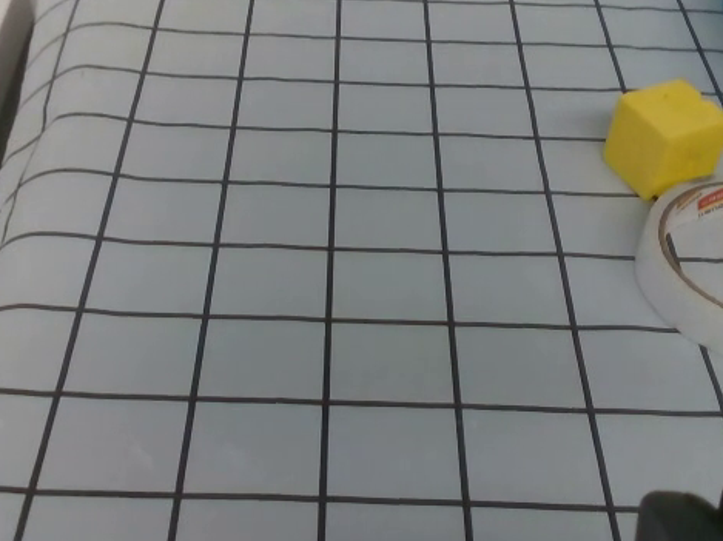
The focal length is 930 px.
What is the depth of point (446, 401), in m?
0.360
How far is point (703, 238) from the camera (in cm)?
42.8
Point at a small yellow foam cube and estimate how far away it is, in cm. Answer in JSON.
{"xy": [666, 141], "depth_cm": 41.5}
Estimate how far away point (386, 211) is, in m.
0.434
